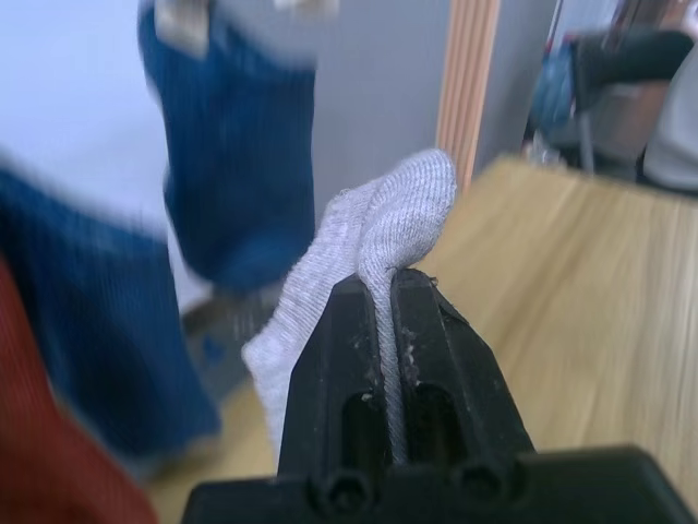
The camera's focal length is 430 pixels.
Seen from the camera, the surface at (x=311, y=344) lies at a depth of 0.076 m.
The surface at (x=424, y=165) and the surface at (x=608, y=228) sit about 0.411 m from each other.
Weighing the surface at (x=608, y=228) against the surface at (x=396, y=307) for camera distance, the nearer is the surface at (x=396, y=307).
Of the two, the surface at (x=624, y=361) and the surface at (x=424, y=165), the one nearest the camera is the surface at (x=424, y=165).
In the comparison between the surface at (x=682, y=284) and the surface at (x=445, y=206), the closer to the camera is the surface at (x=445, y=206).
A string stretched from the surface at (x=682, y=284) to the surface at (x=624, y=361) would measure 0.118 m.
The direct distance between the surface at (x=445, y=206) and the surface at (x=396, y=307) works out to 0.030 m.
